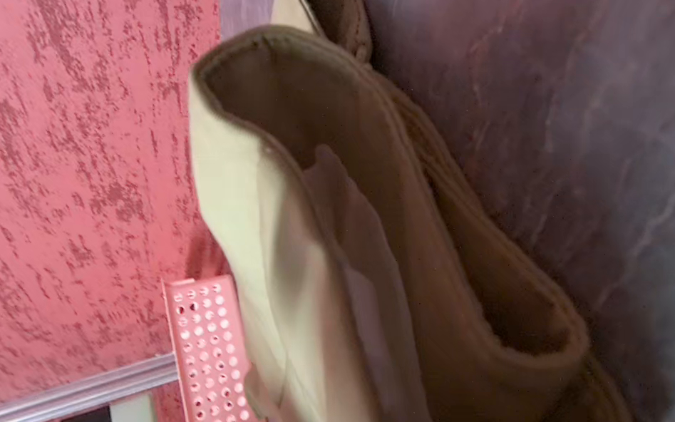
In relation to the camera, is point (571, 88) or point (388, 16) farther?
point (388, 16)

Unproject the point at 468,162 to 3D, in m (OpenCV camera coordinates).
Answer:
(0.033, -0.011, 0.117)

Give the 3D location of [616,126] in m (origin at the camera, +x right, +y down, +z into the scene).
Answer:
(0.047, -0.013, 0.077)

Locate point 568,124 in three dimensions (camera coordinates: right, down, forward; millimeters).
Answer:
(43, -15, 86)

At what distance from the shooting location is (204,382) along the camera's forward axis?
0.57 meters

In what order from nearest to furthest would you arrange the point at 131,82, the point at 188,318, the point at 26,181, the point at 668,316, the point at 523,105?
the point at 668,316 < the point at 523,105 < the point at 131,82 < the point at 26,181 < the point at 188,318

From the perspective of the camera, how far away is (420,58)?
0.13 metres

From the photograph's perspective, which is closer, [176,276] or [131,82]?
[131,82]

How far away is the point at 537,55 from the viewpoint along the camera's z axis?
0.09 meters

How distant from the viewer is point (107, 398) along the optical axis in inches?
33.88

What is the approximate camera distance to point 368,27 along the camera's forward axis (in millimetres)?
151

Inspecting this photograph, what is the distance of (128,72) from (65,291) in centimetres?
33.7

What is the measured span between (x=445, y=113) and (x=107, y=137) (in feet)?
1.47

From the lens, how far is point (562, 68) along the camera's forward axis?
8.5 cm

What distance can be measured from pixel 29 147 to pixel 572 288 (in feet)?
1.66

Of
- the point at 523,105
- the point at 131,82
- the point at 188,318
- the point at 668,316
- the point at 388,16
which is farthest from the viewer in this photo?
the point at 188,318

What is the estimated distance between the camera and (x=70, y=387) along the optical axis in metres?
0.84

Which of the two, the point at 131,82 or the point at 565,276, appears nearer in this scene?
the point at 565,276

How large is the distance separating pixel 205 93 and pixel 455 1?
6.1cm

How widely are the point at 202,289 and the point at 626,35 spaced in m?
0.60

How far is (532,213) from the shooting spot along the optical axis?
100 mm

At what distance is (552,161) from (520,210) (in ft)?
0.05

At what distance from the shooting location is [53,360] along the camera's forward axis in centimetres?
77.1
